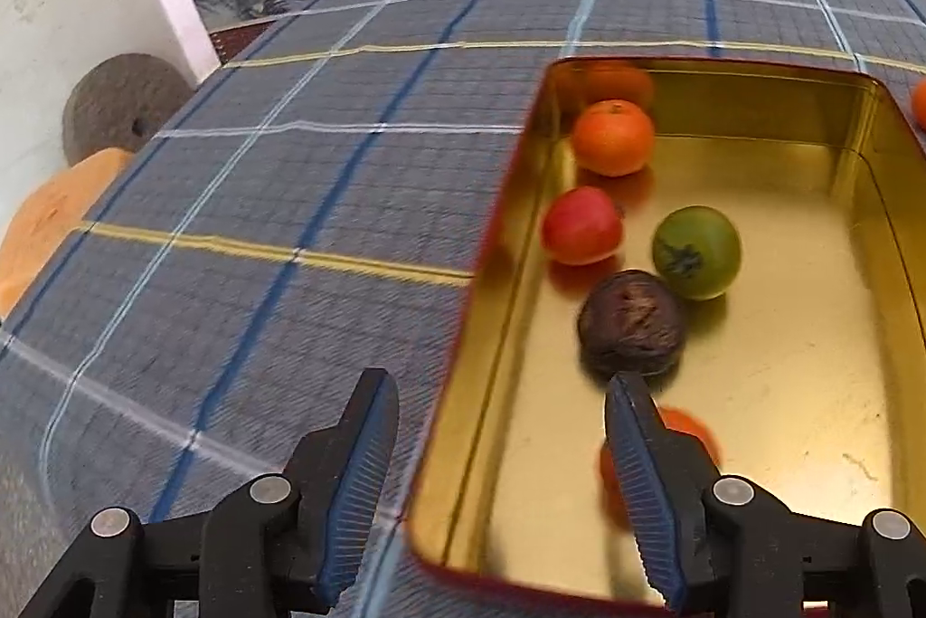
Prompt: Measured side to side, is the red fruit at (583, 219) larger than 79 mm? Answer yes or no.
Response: no

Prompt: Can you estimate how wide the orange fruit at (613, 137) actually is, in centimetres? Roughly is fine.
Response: about 4 cm

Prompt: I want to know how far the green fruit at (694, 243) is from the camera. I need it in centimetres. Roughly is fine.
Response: about 19 cm

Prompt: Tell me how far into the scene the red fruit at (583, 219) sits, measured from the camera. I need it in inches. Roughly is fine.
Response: about 9 in

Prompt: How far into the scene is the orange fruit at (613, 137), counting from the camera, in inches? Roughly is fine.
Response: about 10 in

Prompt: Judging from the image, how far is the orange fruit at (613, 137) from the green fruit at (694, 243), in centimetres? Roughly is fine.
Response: about 8 cm

